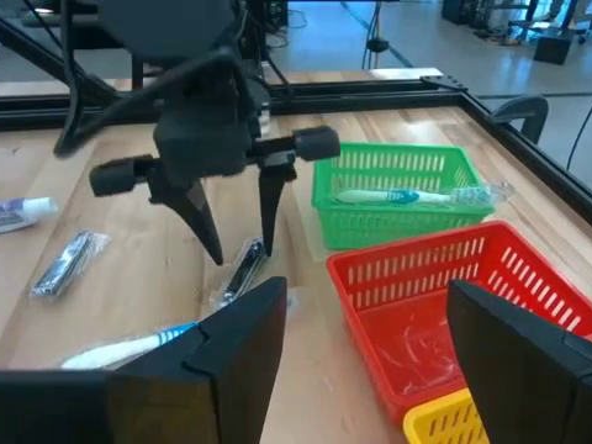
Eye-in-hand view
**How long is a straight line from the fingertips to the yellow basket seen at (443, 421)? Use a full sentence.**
The yellow basket seen at (443, 421) lies roughly 13.1 cm from the fingertips.

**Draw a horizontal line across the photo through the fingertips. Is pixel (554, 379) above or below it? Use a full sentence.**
In the photo, pixel (554, 379) is below the fingertips.

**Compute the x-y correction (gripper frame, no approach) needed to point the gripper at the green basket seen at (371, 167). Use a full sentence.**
Aligning the claw with the green basket seen at (371, 167) in the end effector's frame takes 2.6 cm to the right and 3.7 cm down.

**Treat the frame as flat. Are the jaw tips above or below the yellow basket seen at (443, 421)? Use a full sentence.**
In the frame, the jaw tips are above the yellow basket seen at (443, 421).

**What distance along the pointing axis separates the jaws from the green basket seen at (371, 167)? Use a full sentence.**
The forward distance from the fingertips along the approach axis to the green basket seen at (371, 167) is 32.6 cm.

